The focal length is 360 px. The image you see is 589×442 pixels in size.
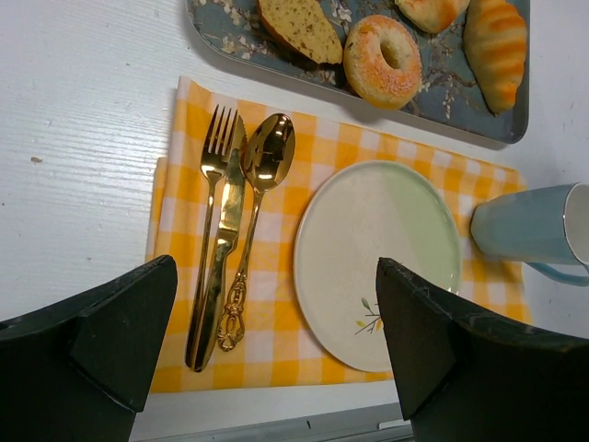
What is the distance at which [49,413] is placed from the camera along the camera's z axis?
2.86 inches

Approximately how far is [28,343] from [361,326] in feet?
1.051

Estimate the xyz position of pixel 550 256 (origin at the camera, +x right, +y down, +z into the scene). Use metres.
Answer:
(0.264, 0.032, 0.358)

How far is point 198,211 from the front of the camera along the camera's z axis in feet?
0.971

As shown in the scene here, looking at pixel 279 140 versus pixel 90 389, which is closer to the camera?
pixel 90 389

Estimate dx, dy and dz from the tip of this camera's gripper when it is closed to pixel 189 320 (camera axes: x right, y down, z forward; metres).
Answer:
(-0.073, 0.060, 0.139)

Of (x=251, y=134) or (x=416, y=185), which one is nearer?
(x=251, y=134)

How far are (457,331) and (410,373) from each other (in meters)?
0.036

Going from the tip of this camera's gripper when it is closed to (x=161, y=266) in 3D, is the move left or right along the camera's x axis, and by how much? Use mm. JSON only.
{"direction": "left", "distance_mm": 41}

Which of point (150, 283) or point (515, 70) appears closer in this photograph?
point (150, 283)

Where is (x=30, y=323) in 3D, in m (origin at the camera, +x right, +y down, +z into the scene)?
(-0.055, 0.021, 0.076)

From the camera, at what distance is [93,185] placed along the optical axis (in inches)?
10.65

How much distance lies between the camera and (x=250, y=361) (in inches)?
12.11

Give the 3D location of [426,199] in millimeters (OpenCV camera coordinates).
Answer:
(153, -28, 397)

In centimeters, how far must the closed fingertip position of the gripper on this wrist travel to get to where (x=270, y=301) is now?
17.8

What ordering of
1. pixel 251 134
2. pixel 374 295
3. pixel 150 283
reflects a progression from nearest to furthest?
pixel 150 283 < pixel 251 134 < pixel 374 295

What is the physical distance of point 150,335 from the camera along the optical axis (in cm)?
12.2

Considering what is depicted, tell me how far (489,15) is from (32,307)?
21.37 inches

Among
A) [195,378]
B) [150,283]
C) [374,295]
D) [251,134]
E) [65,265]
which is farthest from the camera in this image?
[374,295]

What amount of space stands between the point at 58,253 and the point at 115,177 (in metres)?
0.069

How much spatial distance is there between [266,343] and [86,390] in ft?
0.791

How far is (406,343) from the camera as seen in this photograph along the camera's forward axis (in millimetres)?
112

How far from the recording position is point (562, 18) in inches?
22.00

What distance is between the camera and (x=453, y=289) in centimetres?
40.6

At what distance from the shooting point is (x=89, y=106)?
0.892ft

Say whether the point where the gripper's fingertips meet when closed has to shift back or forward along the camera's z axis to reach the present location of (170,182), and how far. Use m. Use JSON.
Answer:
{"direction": "forward", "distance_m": 0.129}

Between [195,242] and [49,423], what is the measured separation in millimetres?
221
